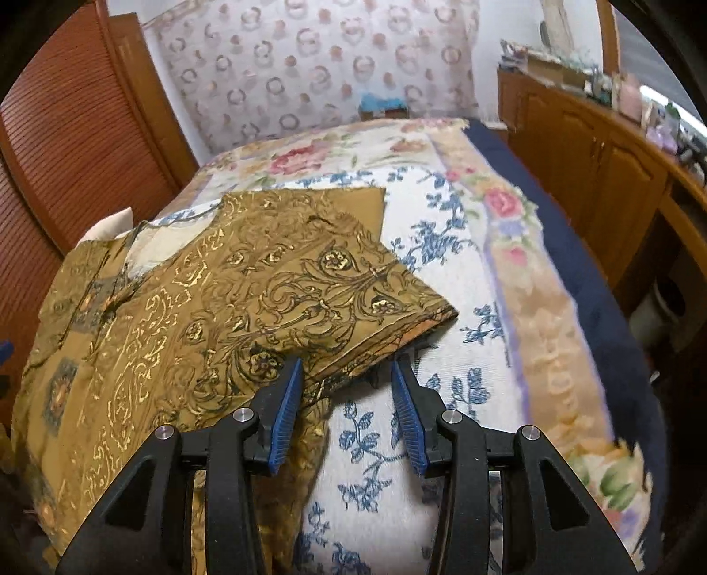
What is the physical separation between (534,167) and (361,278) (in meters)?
1.726

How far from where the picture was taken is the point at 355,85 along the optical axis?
1.468m

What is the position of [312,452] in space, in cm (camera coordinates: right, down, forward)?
(-1.4, 7.0, 10.5)

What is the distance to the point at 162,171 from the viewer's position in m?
1.039

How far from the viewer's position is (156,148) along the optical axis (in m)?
0.964

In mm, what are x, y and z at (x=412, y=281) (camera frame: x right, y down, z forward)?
(38, -6, 151)

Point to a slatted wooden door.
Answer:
[75, 146]

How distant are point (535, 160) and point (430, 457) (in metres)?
1.775

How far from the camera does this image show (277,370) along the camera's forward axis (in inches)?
5.07

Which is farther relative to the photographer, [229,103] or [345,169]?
[229,103]

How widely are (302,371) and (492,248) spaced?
1.707ft

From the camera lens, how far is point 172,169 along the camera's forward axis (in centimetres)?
109.8

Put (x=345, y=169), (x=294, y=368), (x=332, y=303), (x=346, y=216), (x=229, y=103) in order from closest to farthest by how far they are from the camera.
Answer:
1. (x=294, y=368)
2. (x=332, y=303)
3. (x=346, y=216)
4. (x=345, y=169)
5. (x=229, y=103)

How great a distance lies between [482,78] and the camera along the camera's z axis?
4.164 feet

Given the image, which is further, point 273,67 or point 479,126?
point 273,67

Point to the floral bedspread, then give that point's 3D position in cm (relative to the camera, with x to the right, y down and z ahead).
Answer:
(464, 274), at (7.4, -1.1, 15.7)

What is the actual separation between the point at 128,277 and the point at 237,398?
9.13 inches

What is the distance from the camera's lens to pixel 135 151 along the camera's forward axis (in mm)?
848

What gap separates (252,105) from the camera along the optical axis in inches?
61.93
